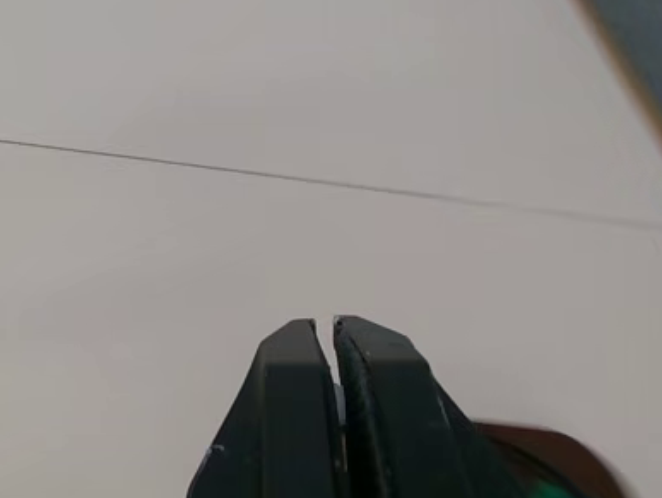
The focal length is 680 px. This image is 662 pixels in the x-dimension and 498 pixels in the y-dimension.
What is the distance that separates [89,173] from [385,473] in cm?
20.4

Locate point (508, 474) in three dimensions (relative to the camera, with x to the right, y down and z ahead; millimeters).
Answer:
(17, 22, 66)

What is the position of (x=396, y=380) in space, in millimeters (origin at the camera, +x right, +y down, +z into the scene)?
(7, 15, 74)

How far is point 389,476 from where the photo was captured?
0.062 metres

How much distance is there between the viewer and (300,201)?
25.8 cm

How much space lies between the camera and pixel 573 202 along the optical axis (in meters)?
0.303

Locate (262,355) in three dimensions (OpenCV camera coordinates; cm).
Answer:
(-0.8, 1.3, 8.1)

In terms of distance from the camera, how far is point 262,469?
2.45 inches

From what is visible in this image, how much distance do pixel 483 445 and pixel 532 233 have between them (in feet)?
0.734

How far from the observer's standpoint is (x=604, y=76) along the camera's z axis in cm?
40.1

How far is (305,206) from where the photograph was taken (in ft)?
0.842

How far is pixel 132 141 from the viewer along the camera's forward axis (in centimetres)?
25.8

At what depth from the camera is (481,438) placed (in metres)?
0.069

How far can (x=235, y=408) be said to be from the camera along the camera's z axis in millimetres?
74
